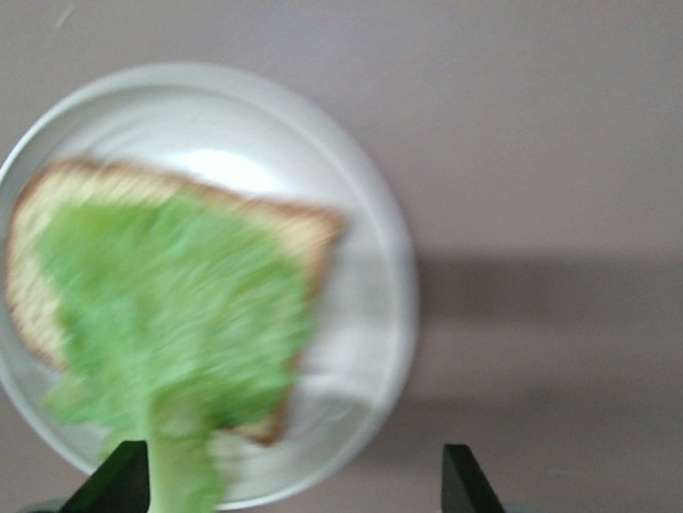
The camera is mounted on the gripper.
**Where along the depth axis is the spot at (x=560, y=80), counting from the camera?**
It's about 21.4 cm away.

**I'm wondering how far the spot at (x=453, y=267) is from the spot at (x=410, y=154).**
Roughly 5.5 cm.

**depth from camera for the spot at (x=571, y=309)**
Approximately 22.8 cm.

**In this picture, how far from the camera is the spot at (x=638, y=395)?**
That's 23.1 cm.

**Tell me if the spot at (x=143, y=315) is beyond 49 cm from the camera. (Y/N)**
N

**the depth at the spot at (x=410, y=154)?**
I'd say 22.6 cm.

